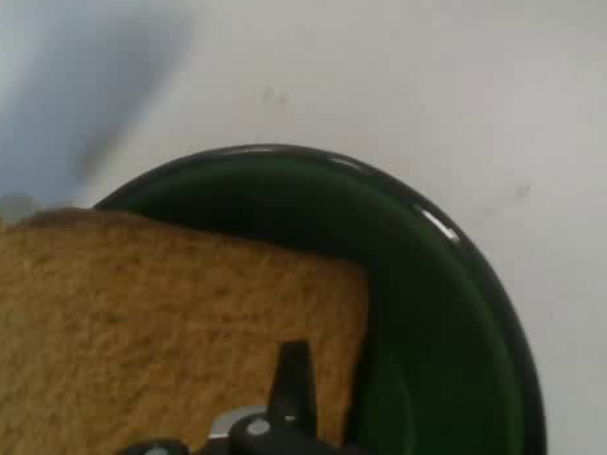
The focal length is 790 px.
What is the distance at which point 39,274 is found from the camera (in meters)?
0.205

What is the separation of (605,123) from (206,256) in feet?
0.437

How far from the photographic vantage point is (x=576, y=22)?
10.14 inches

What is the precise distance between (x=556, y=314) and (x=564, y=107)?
0.221 feet

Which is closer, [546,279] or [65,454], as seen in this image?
[65,454]

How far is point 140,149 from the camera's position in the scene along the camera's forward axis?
11.51 inches

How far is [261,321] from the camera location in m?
0.220

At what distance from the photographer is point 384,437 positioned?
236mm

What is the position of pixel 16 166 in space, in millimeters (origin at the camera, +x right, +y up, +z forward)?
(-108, 23, 305)

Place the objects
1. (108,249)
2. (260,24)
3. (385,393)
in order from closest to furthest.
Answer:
(108,249)
(385,393)
(260,24)

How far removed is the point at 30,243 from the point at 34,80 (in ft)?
0.414

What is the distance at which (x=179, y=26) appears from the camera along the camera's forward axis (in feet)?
0.977

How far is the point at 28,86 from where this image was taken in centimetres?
31.0

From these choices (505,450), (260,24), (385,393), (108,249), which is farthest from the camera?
(260,24)

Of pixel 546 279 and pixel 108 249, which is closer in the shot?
pixel 108 249

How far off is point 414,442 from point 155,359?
79 millimetres

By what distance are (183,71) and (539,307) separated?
15.2 centimetres

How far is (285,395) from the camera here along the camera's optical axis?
0.148 m

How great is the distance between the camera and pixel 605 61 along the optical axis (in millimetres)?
253

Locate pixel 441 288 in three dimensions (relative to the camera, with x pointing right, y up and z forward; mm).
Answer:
(36, -16, 204)

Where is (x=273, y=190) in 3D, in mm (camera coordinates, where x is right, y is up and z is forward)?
(-8, 10, 219)

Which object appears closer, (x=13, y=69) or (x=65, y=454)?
(x=65, y=454)

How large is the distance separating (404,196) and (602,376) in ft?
0.285
